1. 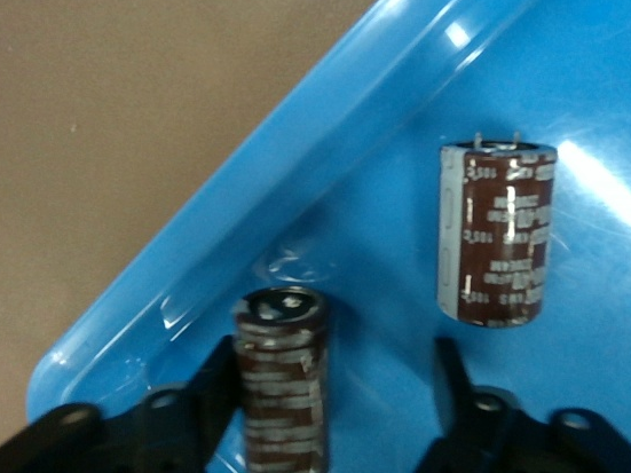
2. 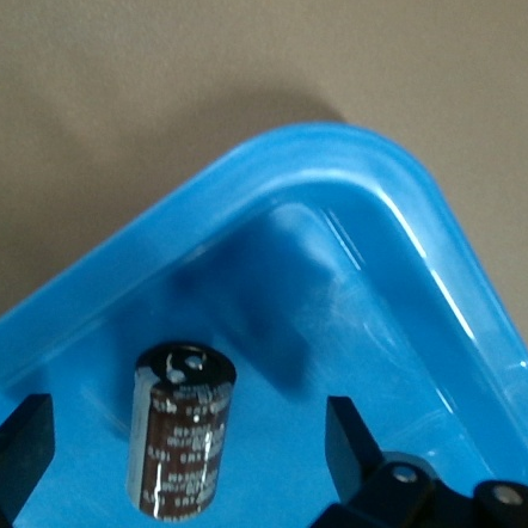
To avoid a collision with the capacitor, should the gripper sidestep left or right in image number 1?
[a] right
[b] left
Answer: [b] left
